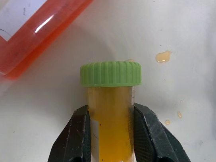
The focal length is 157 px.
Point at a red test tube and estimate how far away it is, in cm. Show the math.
Pixel: (28, 35)
Edges: (2, 9), (44, 50)
Size in the image = √((44 - 2)² + (50 - 9)²) = 59 px
Actual size ≈ 2.9 cm
Depth = focal length × actual size / size in the image = 157 × 2.9 / 59 = 7.7 cm
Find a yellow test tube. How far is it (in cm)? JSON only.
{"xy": [113, 158], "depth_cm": 8.4}
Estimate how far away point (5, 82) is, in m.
0.094
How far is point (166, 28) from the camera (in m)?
0.102
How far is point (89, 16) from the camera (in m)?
0.094
